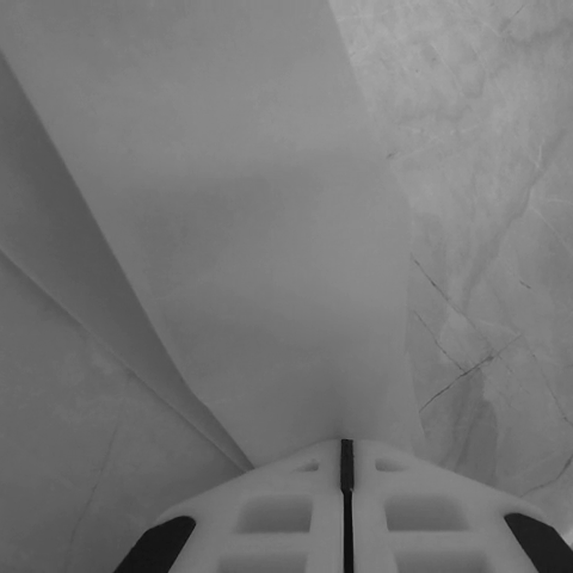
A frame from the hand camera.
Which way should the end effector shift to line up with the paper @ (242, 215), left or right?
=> left
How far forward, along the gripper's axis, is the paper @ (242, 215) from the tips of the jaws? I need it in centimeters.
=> approx. 1.1cm
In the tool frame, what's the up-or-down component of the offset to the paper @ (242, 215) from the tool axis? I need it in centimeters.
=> 4.8cm up
